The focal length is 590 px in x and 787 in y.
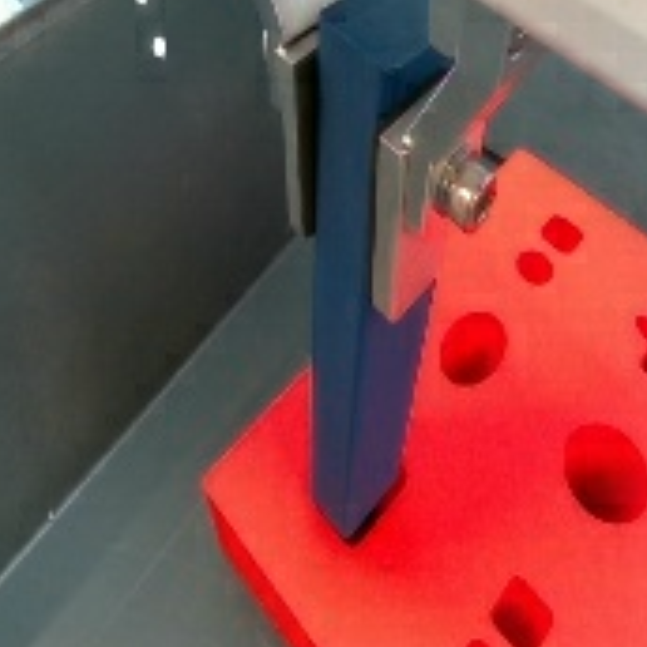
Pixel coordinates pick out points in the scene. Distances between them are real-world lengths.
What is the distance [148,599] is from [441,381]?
0.15 meters

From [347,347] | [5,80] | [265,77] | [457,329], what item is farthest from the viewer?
[265,77]

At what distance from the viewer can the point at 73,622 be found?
263mm

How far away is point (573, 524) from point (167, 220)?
0.22m

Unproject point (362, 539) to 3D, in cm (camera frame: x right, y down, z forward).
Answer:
(1.6, 6.5, 23.2)

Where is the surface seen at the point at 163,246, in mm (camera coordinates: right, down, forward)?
(-82, -30, 305)

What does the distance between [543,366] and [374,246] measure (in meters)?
0.16

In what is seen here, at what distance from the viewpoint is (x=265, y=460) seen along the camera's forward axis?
24.5cm

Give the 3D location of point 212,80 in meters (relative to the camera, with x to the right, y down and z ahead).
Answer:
(-0.057, -0.094, 0.307)

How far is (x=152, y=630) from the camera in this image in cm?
26.0

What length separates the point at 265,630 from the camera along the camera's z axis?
25.9 centimetres

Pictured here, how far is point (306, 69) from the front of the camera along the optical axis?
0.13m

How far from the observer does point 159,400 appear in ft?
1.05

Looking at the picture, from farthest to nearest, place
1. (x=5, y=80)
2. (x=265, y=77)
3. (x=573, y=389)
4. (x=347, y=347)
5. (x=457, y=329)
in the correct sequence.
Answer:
(x=265, y=77)
(x=457, y=329)
(x=573, y=389)
(x=5, y=80)
(x=347, y=347)

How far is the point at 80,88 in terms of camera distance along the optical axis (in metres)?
0.26

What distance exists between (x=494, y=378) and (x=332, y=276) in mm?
134

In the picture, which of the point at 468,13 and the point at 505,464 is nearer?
the point at 468,13

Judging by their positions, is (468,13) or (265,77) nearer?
(468,13)

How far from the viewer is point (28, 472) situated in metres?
0.27

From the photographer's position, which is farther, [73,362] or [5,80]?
[73,362]

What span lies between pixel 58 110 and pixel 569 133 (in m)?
0.30

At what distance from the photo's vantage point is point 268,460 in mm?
245

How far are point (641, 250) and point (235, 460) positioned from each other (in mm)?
218
